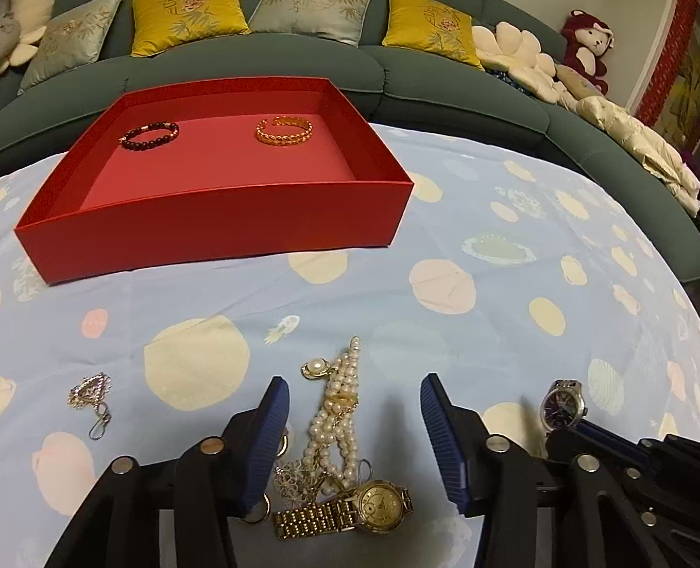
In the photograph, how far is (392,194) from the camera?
173 millimetres

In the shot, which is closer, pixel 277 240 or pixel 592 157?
pixel 277 240

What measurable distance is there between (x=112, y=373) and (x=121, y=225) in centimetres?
7.5

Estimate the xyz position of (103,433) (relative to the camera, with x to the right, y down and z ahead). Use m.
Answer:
(-0.112, 0.065, 0.100)

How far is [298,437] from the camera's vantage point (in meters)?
0.122

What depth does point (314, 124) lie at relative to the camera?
0.322m

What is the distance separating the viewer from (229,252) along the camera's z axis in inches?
6.83

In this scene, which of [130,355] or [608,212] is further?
[608,212]

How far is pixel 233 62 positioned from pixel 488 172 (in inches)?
27.53

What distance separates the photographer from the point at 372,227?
0.621 ft

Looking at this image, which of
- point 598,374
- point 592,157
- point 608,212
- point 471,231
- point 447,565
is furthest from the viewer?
point 592,157

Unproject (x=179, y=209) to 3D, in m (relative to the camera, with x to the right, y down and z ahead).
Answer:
(-0.085, -0.038, 0.140)

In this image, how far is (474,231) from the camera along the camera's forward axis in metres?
0.243

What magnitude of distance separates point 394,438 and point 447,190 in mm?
224

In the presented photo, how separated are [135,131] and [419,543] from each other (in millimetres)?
416

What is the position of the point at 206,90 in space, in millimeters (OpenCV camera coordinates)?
(-157, -216, 278)

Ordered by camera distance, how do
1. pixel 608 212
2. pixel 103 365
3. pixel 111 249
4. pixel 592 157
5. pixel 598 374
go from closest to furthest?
pixel 103 365, pixel 111 249, pixel 598 374, pixel 608 212, pixel 592 157

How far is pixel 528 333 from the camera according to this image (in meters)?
0.182

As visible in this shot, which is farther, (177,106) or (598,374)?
(177,106)

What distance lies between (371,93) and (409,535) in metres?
0.918

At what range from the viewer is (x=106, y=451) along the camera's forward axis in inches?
3.74

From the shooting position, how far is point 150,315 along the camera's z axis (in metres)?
0.144

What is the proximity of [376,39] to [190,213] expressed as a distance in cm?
127.3
